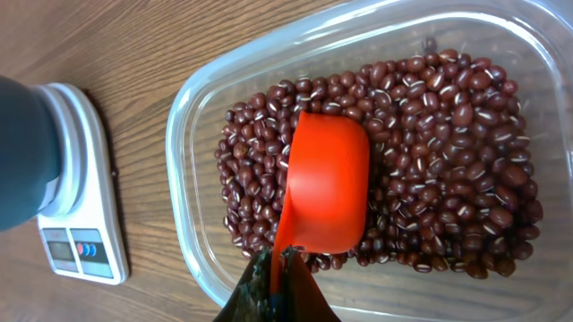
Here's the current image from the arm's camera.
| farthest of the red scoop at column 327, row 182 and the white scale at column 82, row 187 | the white scale |
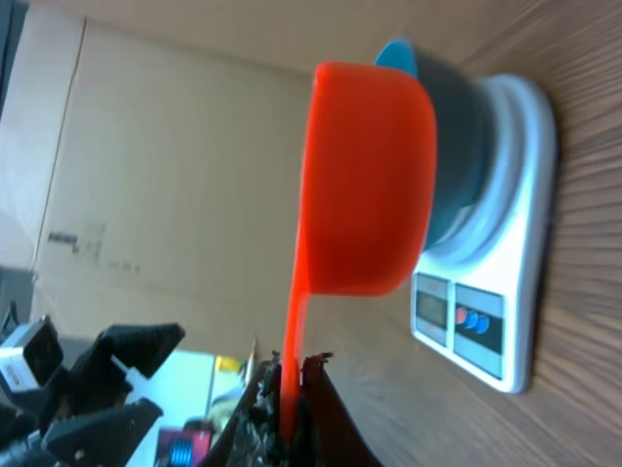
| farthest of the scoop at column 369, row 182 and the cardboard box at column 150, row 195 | the cardboard box |
